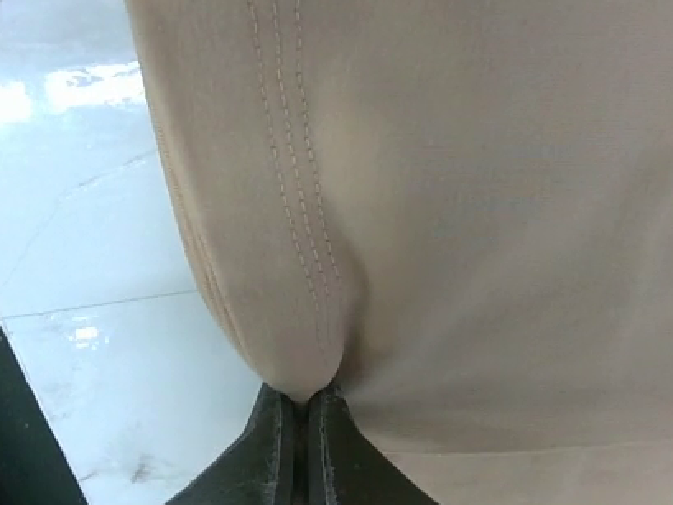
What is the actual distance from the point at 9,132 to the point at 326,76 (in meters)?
0.06

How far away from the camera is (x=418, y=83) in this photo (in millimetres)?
111

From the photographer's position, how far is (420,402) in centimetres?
14.9

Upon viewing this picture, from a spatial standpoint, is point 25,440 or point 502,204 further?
point 25,440

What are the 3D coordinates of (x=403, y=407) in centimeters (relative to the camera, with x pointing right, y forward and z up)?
(1.6, 14.9, -3.6)

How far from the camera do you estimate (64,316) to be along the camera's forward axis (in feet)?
0.44

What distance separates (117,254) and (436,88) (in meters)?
0.07

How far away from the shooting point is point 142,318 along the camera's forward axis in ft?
0.44

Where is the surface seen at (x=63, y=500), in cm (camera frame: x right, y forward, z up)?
(-7.5, 16.8, -6.8)

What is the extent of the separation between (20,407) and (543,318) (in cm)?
12.4

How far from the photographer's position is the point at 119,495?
162mm

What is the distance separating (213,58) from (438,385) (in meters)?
0.09

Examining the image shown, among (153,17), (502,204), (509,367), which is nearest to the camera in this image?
(153,17)

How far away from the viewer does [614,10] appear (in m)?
0.11

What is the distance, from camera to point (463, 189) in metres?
0.12

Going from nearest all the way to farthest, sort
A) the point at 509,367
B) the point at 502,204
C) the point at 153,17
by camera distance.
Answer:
1. the point at 153,17
2. the point at 502,204
3. the point at 509,367

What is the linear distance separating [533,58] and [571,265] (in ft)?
0.14

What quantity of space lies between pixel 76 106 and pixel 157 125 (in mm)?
15

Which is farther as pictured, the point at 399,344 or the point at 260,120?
the point at 399,344

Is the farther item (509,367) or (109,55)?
(509,367)

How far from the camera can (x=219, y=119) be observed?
0.360 ft

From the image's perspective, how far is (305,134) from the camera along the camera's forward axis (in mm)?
113

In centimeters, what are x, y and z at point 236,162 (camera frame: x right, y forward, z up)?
(-1.8, 11.4, 1.6)
